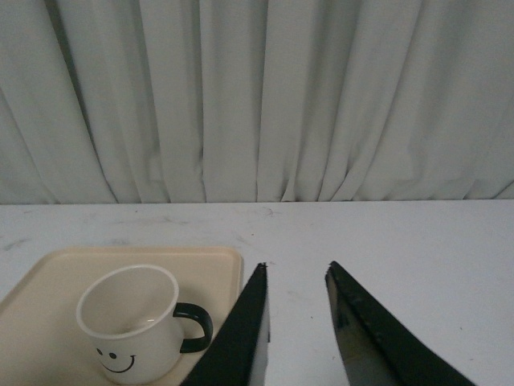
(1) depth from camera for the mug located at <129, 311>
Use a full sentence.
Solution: Along the camera's viewing axis, the mug located at <129, 311> is 36.4 centimeters out.
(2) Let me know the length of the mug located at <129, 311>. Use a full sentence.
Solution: In real life, the mug located at <129, 311> is about 11.5 centimeters long.
